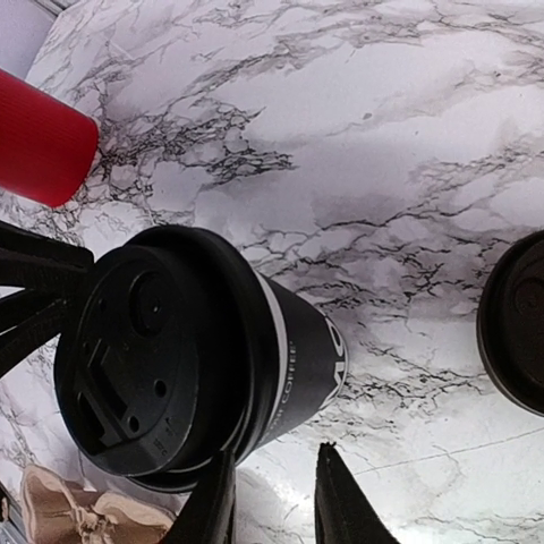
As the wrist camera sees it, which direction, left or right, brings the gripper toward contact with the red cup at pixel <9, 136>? left
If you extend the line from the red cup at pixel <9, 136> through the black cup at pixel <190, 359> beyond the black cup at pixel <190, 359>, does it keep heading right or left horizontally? right
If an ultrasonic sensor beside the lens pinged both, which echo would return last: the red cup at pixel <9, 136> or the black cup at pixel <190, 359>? the red cup
